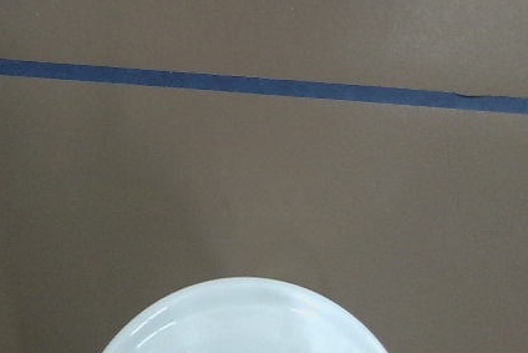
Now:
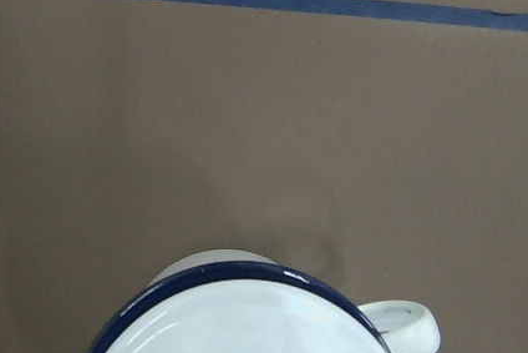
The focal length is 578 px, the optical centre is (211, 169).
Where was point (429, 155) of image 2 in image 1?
[406, 224]
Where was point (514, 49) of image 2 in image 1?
[481, 127]
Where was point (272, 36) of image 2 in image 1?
[261, 117]
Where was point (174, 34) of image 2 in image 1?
[173, 116]
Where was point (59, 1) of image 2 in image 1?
[70, 88]
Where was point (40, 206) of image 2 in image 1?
[49, 273]
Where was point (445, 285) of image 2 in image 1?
[426, 346]
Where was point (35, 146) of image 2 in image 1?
[46, 218]
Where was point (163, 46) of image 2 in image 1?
[163, 127]
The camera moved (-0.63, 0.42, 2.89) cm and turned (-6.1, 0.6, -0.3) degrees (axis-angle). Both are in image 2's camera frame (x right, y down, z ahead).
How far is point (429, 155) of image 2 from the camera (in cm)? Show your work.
In image 1: (406, 224)
Lens distortion: small
With the camera's turn undone = (406, 224) rotated by (6.1, -0.6, 0.3) degrees = (398, 163)
Disparity in x = 398 − 429 = -31 px
Pixels from centre = 398 − 211 = 187 px
Depth = (focal length × move right − pixels from centre × move ahead) / disparity = (578 × (-0.63) − 187 × 2.89) / (-31) = (-364.14 − 540.43) / (-31) = -904.57 / (-31) = 29.2 cm
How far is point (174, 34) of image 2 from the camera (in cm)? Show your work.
In image 1: (173, 116)
Lens distortion: small
With the camera's turn undone = (173, 116) rotated by (6.1, -0.6, 0.3) degrees = (167, 53)
Disparity in y = 53 − 34 = 19 px
Pixels from centre = 53 − 169 = -116 px
Depth = (focal length × move down − pixels from centre × move ahead) / disparity = (578 × 0.42 − (-116) × 2.89) / 19 = (242.76 − (-335.24)) / 19 = 578 / 19 = 30.4 cm
